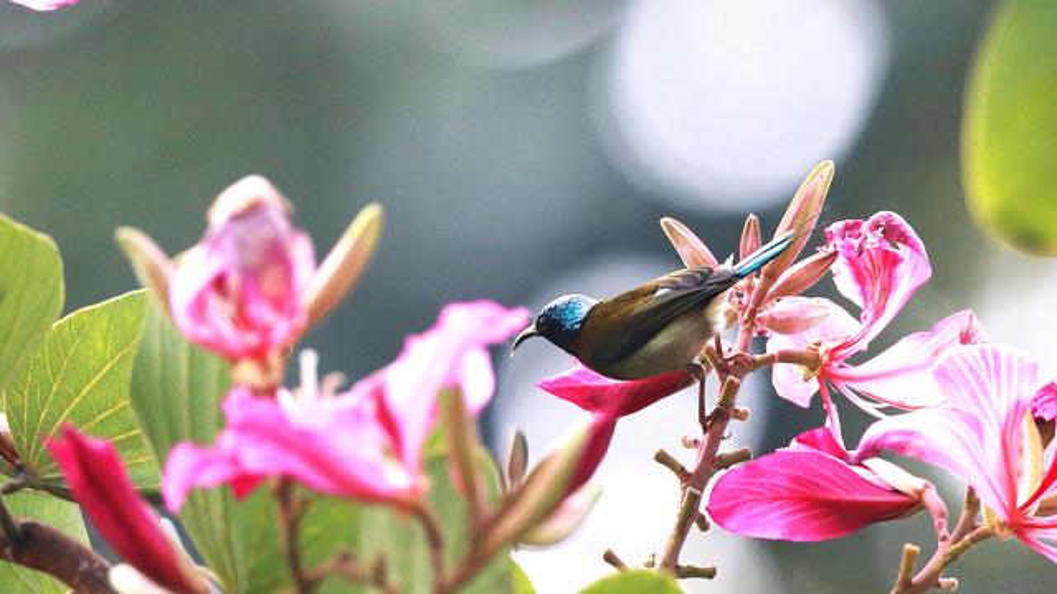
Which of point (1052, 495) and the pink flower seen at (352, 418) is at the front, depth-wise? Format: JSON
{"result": "pink flower seen at (352, 418)"}
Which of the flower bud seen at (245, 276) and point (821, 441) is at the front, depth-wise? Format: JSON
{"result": "flower bud seen at (245, 276)"}
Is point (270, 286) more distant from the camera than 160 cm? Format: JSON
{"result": false}
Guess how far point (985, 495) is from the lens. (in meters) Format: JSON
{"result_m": 0.914}
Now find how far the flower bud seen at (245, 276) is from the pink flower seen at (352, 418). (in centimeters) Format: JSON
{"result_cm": 6.0}
